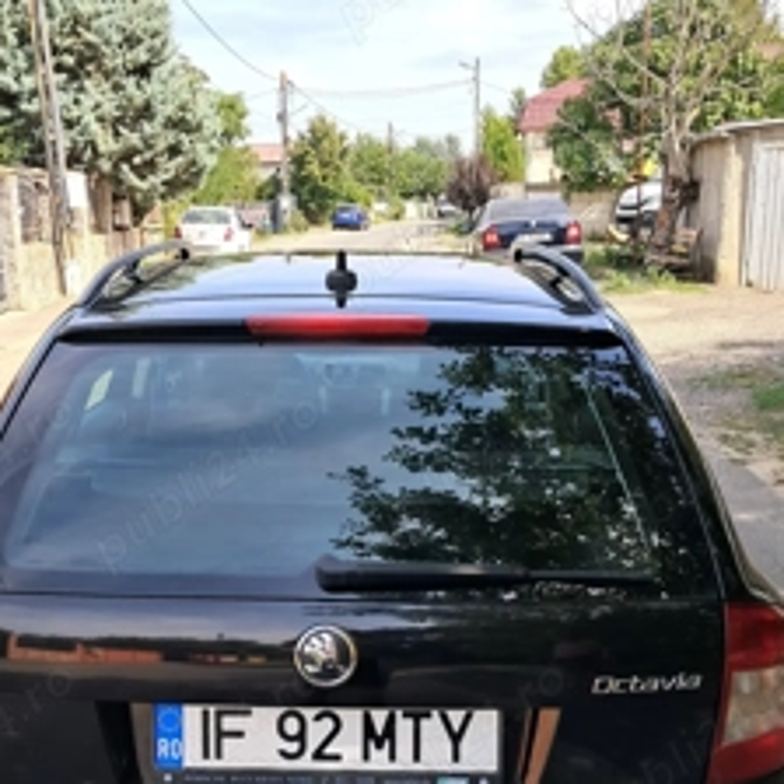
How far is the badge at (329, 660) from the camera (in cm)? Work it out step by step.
Edges: (293, 656), (358, 656)
True span ≈ 9.3 cm
Span in the image = 358 − 293 = 65 px
Focal length ≈ 1090 px
Depth = focal length × true span / span in the image = 1090 × 9.3 / 65 = 156.0 cm
